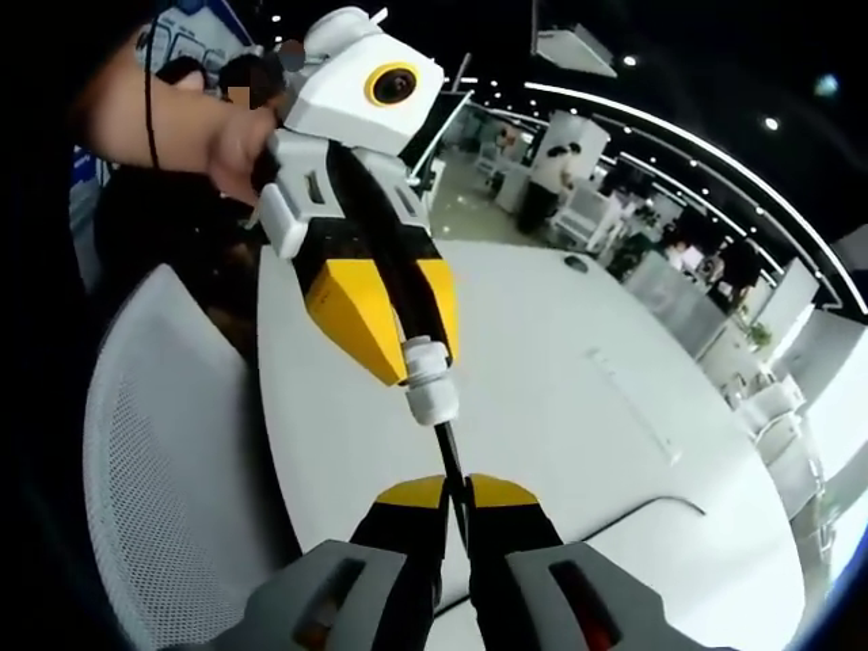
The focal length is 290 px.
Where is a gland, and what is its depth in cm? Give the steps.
Location: (430, 379)
Edge pixels: (418, 337), (439, 424)
Apparent span = sqrt((439 - 418)^2 + (424 - 337)^2) = 89 px
True span: about 3.3 cm
Distance from the camera = focal length * true span / apparent span = 290 * 3.3 / 89 = 10.8 cm
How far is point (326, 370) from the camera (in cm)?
34.4
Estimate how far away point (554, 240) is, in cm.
297.4
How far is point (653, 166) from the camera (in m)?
3.740
